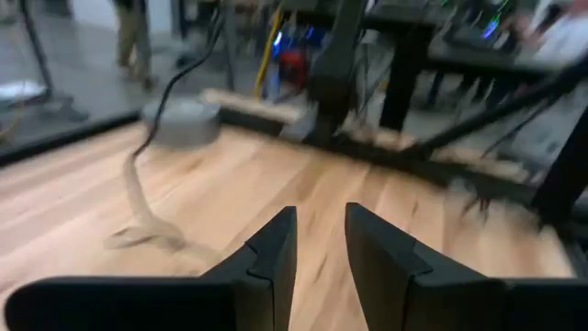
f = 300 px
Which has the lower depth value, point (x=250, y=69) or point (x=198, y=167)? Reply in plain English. In this photo, of point (x=250, y=69) and point (x=198, y=167), the one closer to the camera is point (x=198, y=167).
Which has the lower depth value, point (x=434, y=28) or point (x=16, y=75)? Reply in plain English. In this photo, of point (x=434, y=28) and point (x=16, y=75), the one closer to the camera is point (x=434, y=28).
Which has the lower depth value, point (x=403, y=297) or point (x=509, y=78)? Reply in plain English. In this photo, of point (x=403, y=297) and point (x=509, y=78), the one closer to the camera is point (x=403, y=297).
